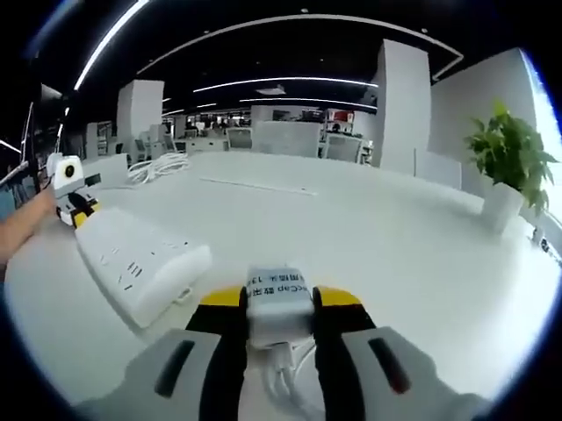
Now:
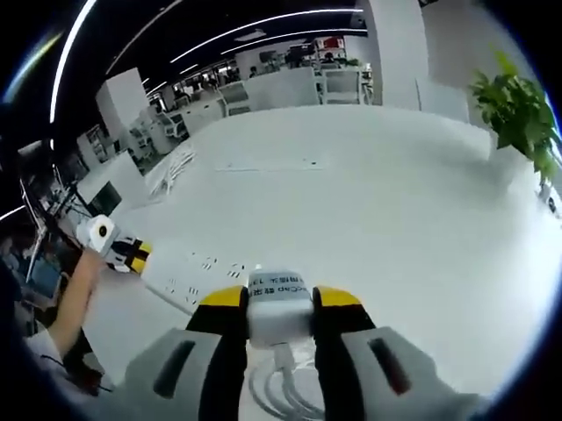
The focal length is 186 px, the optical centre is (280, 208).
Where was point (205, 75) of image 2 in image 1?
[219, 118]
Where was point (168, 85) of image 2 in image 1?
[183, 114]
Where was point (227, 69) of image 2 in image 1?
[241, 118]
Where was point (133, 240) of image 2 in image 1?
[90, 198]
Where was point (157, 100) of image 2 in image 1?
[169, 124]
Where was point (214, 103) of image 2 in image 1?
[219, 142]
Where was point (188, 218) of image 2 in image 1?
[154, 205]
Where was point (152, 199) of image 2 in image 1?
[128, 184]
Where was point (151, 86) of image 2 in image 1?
[169, 108]
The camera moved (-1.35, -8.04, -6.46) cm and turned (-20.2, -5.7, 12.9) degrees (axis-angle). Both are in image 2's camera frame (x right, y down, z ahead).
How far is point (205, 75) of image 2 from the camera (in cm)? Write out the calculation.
In image 1: (219, 118)
Lens distortion: too large to triangulate
Depth: about 375.0 cm
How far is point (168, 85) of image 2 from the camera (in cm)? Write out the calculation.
In image 1: (183, 114)
Lens distortion: too large to triangulate
Depth: about 360.1 cm
